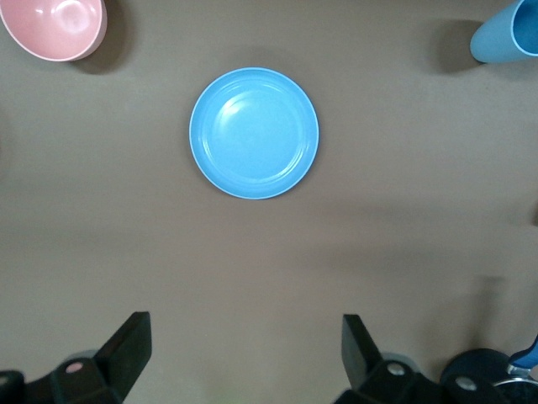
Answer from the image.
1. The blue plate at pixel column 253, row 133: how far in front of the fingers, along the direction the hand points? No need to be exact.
Approx. 37 cm.
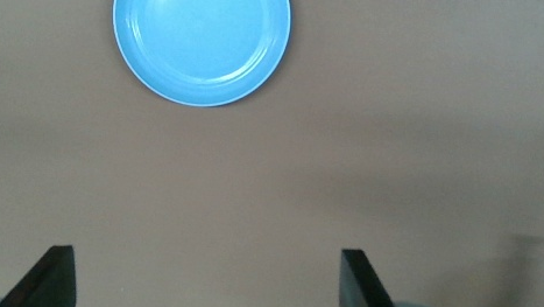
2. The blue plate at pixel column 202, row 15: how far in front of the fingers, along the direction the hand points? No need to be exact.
Approx. 37 cm.
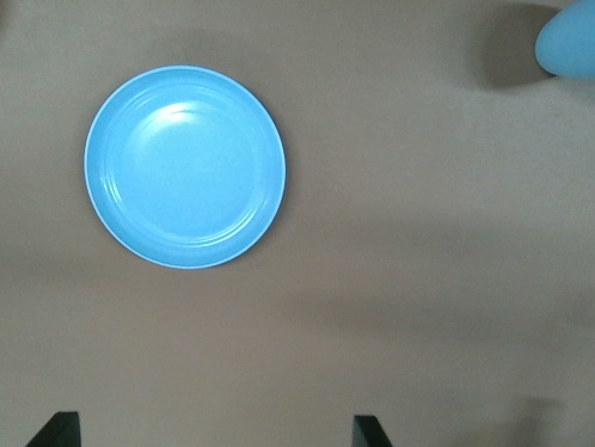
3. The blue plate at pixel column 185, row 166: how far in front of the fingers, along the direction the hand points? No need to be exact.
Approx. 32 cm.
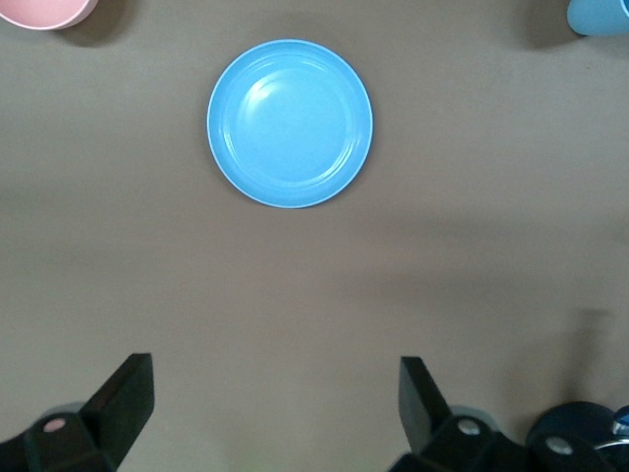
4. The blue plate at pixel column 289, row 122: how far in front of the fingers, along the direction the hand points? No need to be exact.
Approx. 37 cm.
